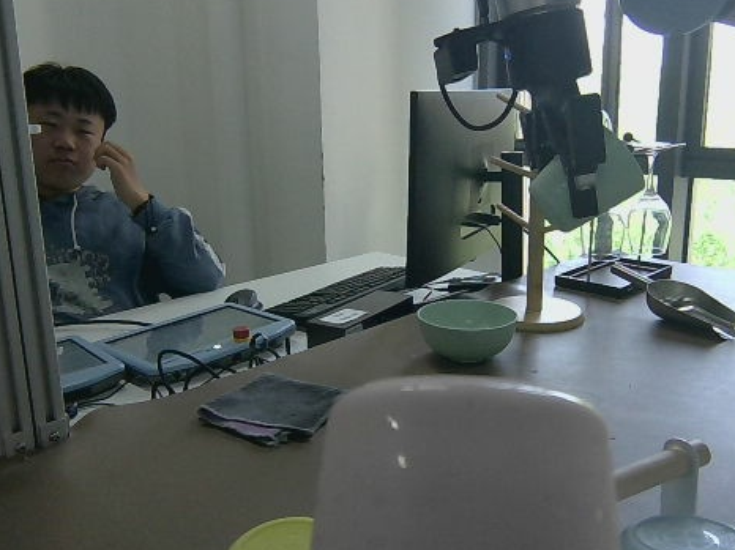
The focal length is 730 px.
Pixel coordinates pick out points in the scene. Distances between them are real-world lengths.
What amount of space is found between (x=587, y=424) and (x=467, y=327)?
90.4 cm

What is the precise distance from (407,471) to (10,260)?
0.69 m

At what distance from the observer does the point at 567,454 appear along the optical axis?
0.11 metres

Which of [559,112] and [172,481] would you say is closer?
[559,112]

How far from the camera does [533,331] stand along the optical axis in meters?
1.07

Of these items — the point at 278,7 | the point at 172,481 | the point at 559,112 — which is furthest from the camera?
the point at 278,7

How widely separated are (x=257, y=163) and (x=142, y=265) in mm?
1362

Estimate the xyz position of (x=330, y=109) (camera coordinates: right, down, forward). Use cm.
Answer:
(-13.5, -60.9, 270.1)

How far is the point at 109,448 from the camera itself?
0.74m

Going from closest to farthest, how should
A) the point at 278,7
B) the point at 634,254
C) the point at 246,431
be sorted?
1. the point at 246,431
2. the point at 634,254
3. the point at 278,7

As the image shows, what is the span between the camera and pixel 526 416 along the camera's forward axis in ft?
0.34

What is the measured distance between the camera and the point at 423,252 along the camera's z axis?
121.5 cm

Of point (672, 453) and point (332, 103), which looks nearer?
point (672, 453)

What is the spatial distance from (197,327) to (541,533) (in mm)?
1307

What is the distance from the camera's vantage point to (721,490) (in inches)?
24.85

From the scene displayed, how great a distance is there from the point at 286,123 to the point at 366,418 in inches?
107.17

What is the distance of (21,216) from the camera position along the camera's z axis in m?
0.70

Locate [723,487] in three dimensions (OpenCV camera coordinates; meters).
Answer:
(0.313, 0.188, 0.634)

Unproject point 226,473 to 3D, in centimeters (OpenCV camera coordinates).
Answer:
(-13.1, 18.5, 69.0)

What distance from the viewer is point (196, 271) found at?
161.9 centimetres

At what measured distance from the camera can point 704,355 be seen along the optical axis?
0.95m

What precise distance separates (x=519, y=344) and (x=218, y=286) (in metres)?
0.87

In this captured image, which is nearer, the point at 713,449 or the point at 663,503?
the point at 663,503
